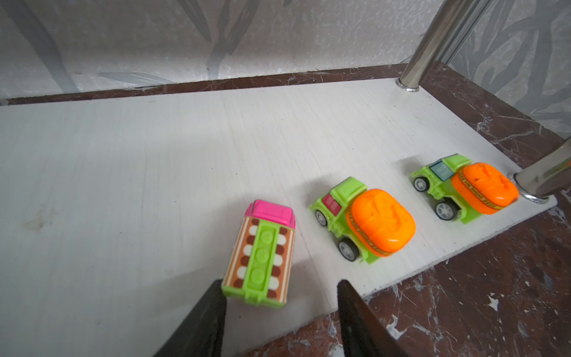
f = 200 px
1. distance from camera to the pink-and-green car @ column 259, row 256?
8.2 cm
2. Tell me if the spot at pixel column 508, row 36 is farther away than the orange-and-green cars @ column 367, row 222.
yes
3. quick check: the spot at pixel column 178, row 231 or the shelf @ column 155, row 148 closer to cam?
the spot at pixel column 178, row 231
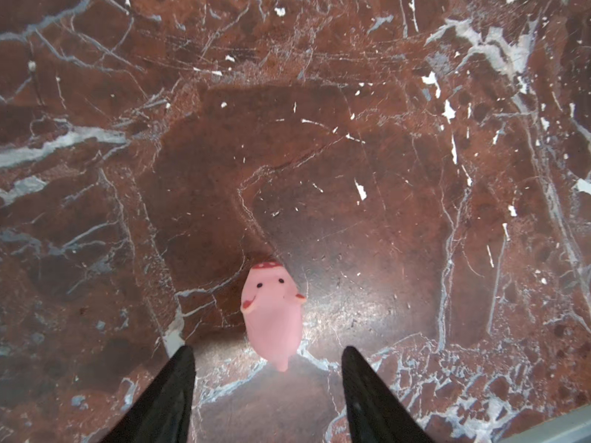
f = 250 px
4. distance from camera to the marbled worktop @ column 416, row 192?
17.5 cm
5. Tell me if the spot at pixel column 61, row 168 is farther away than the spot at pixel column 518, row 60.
no
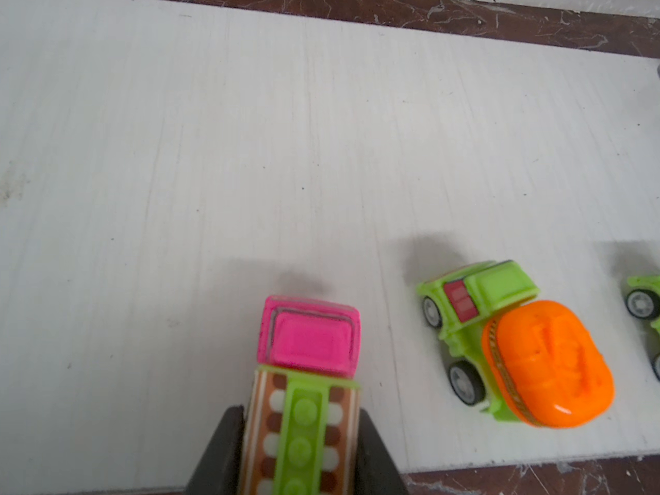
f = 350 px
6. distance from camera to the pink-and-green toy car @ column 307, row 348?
8.6 cm
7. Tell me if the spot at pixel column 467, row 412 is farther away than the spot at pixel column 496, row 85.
no
